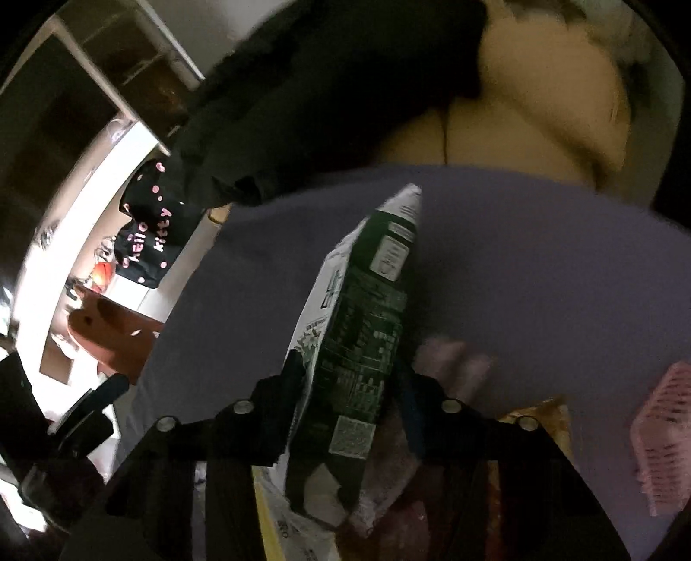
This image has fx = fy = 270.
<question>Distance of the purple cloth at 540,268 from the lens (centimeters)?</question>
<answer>13 centimeters</answer>
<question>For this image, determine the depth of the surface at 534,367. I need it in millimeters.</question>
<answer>106 millimeters</answer>
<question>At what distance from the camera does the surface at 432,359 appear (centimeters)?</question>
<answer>13 centimeters</answer>
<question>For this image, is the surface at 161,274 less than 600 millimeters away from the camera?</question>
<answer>no</answer>
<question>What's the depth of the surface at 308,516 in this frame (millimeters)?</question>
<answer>73 millimeters</answer>
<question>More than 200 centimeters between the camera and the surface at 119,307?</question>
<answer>no</answer>
